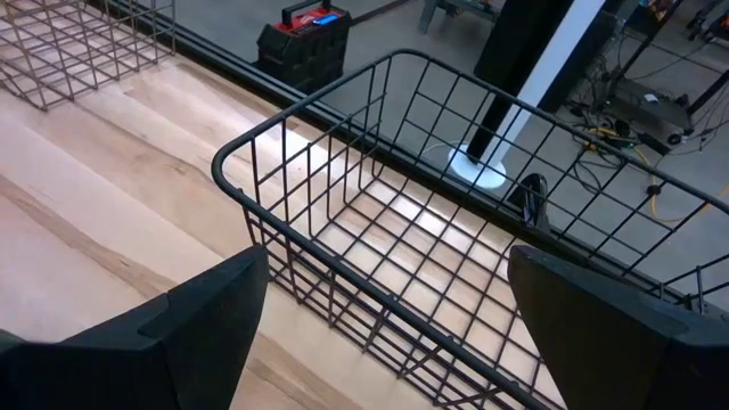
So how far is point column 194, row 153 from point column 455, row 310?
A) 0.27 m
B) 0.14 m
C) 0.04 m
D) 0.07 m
A
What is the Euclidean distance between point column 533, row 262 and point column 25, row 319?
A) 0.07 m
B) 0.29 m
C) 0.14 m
B
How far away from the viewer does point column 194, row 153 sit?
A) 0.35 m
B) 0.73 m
A
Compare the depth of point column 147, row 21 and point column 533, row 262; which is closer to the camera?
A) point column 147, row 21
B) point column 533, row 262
B
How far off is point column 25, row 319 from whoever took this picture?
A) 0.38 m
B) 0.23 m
B
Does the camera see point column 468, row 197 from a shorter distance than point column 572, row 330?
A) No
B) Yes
A
